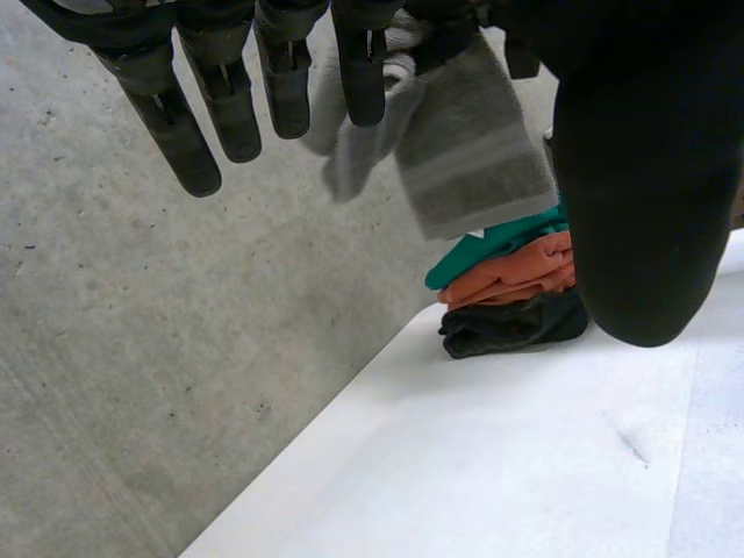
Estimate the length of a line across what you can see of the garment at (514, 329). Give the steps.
True size ≈ 5.9 cm
Endpoints: (510, 304), (517, 347)
Size in the image = √((517 - 510)² + (347 - 304)²) = 44 px
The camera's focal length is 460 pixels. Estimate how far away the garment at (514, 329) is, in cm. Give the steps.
Distance = focal length × true size / size in the image = 460 × 5.9 / 44 = 61.7 cm
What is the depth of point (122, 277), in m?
0.61
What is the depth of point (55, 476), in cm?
52.0
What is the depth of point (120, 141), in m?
0.65
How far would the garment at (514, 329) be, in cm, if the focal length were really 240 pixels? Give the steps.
Distance = focal length × true size / size in the image = 240 × 5.9 / 44 = 32.2 cm
